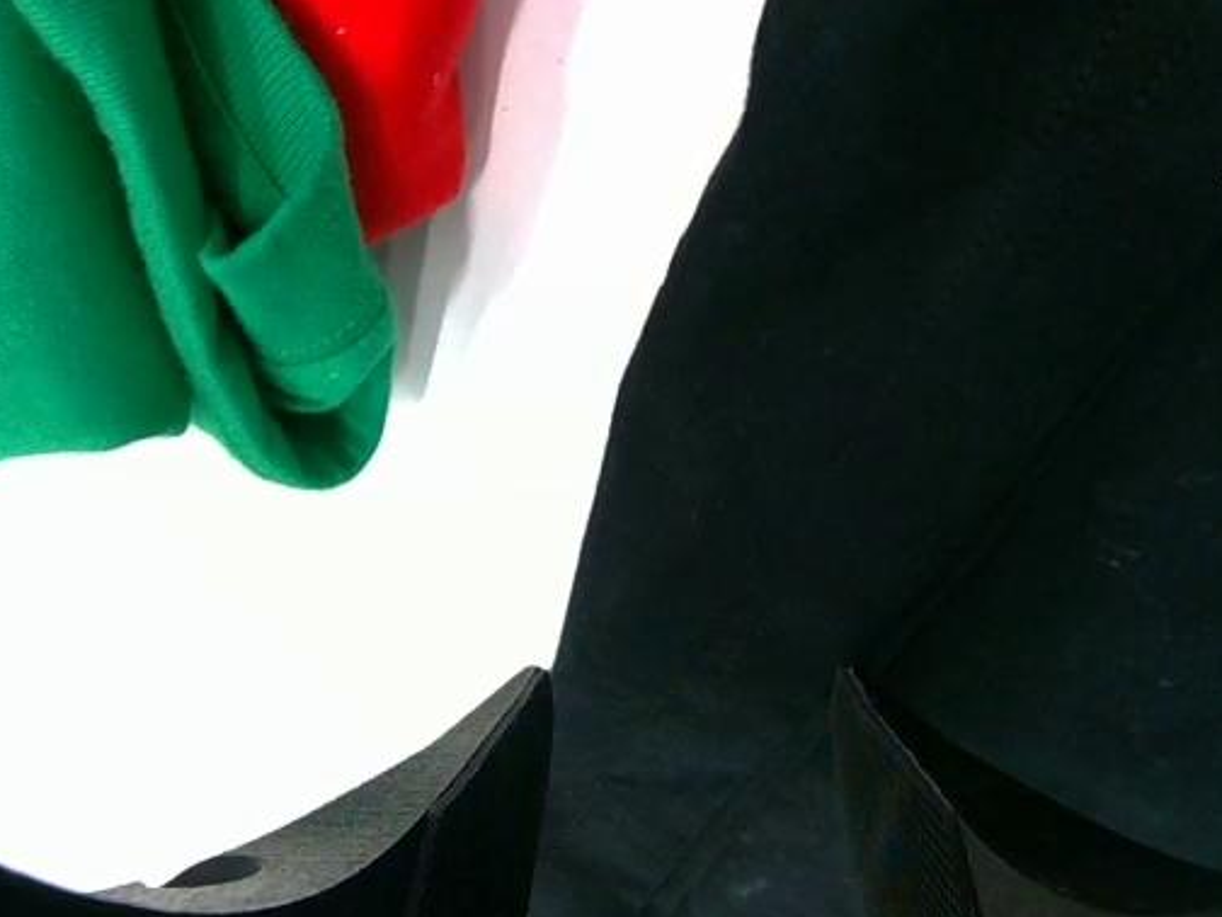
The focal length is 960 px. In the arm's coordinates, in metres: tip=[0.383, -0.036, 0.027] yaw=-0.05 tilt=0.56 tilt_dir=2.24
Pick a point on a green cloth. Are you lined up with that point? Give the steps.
Green cloth: pixel (151, 260)
Spot straight below the gripper: (712, 668)
Error right in the picture ≈ -0.062 m
Error up in the picture ≈ 0.066 m
Picture right, in the arm's axes = (cos(yaw), sin(yaw)) = (cos(-0.05), sin(-0.05)) = (0.999, -0.050)
Picture up, in the arm's axes = (-sin(yaw), cos(yaw)) = (0.050, 0.999)
Move = error right × picture right + error up × picture up = -0.062 × (0.999, -0.050) + 0.066 × (0.050, 0.999) = (-0.059, 0.069) m
Goal = tip + move = (0.383, -0.036) + (-0.059, 0.069) = (0.324, 0.033) m
Length of the move = √((-0.059)² + 0.069²) = 0.091 m
Lined up (within 0.02 m)? 0.091 ≥ 0.02, so no
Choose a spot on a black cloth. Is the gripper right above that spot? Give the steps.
Black cloth: pixel (1051, 401)
Spot straight below the gripper: (712, 668)
Error right in the picture ≈ 0.046 m
Error up in the picture ≈ 0.050 m
Picture right, in the arm's axes = (cos(yaw), sin(yaw)) = (cos(-0.05), sin(-0.05)) = (0.999, -0.050)
Picture up, in the arm's axes = (-sin(yaw), cos(yaw)) = (0.050, 0.999)
Move = error right × picture right + error up × picture up = 0.046 × (0.999, -0.050) + 0.050 × (0.050, 0.999) = (0.048, 0.048) m
Goal = tip + move = (0.383, -0.036) + (0.048, 0.048) = (0.431, 0.012) m
Length of the move = √(0.048² + 0.048²) = 0.068 m
Lined up (within 0.02 m)? 0.068 ≥ 0.02, so no
